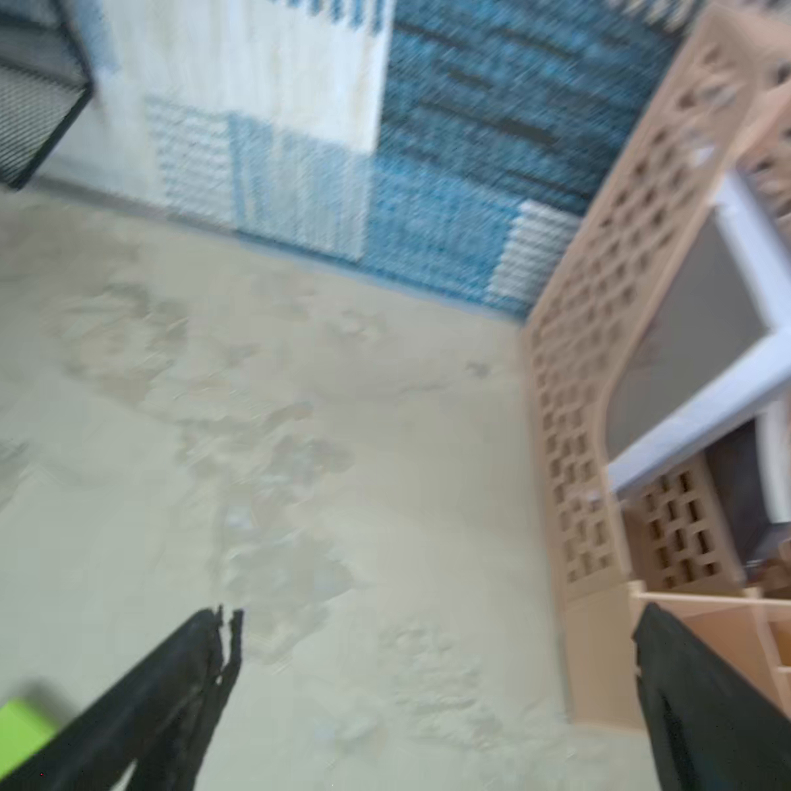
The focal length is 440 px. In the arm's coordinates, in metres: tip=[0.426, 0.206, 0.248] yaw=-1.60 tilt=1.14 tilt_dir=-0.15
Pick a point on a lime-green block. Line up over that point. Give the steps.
Lime-green block: at (16, 732)
Going straight down, the gripper lands at: (341, 723)
Gap right in the picture ≈ -0.167 m
Gap up in the picture ≈ -0.008 m
Picture right, in the arm's axes = (cos(yaw), sin(yaw)) = (cos(-1.60), sin(-1.60)) = (-0.029, -1.000)
Picture up, in the arm's axes = (-sin(yaw), cos(yaw)) = (1.000, -0.029)
Move = gap right * picture right + gap up * picture up = -0.167 * (-0.029, -1.000) + (-0.008) * (1.000, -0.029) = (-0.003, 0.167) m
Target = tip + move = (0.426, 0.206) + (-0.003, 0.167) = (0.423, 0.373) m
Length of the move = sqrt((-0.003)^2 + 0.167^2) = 0.167 m
Already lined up (within 0.02 m)? 0.167 >= 0.02, so no
